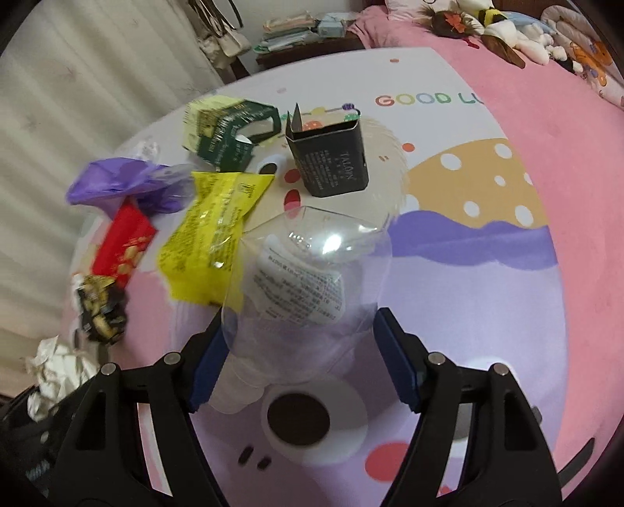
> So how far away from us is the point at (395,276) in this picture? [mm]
158 mm
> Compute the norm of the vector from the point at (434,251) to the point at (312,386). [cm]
12.9 cm
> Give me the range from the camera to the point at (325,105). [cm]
24.3 cm
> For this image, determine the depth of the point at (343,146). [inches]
6.0 in
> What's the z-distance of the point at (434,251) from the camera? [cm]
15.8 cm
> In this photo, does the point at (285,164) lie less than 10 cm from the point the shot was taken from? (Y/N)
N
